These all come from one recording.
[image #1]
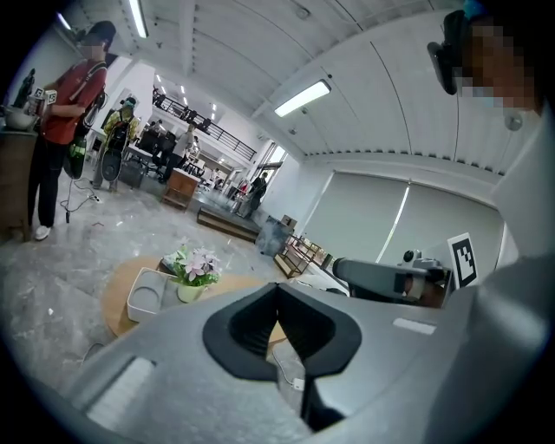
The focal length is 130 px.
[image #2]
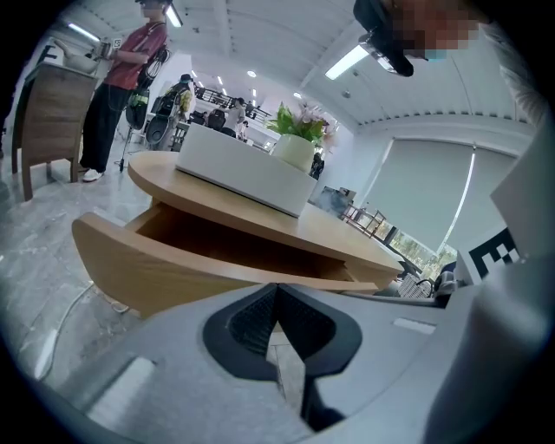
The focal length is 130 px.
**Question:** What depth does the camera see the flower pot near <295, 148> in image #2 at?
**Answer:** About 0.9ft from the camera.

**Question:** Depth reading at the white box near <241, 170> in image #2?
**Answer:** Somewhere near 0.7ft.

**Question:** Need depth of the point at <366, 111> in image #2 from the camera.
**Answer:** I'd say 7.1ft.

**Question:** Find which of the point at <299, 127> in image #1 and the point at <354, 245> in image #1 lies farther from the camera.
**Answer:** The point at <299, 127> in image #1, it's more distant.

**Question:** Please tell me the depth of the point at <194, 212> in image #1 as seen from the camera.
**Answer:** Maybe 9.3ft.

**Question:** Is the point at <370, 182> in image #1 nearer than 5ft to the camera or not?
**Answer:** no

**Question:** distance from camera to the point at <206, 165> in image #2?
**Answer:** It's 0.6ft away.

